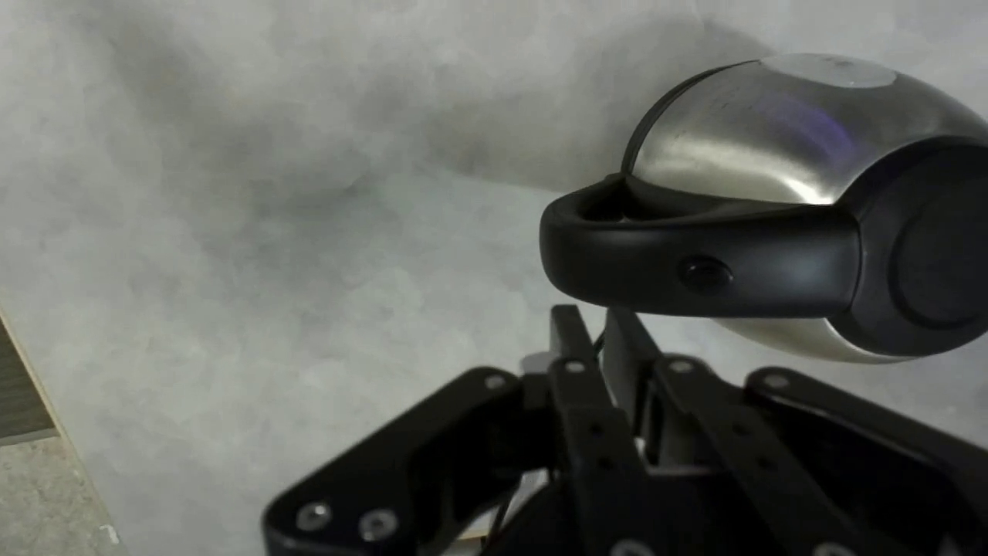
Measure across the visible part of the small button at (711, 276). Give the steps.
True size ≈ 1.9 cm
Endpoints: (678, 268), (731, 281)
Size in pixels = sqrt((731 - 678)^2 + (281 - 268)^2) = 55 px
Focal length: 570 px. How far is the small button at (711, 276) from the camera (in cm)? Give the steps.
Depth = focal length * true size / size in pixels = 570 * 1.9 / 55 = 19.7 cm
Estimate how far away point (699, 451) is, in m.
0.100
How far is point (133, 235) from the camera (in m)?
0.467
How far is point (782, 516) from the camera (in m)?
0.076
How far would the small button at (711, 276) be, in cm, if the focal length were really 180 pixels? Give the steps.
Depth = focal length * true size / size in pixels = 180 * 1.9 / 55 = 6.2 cm
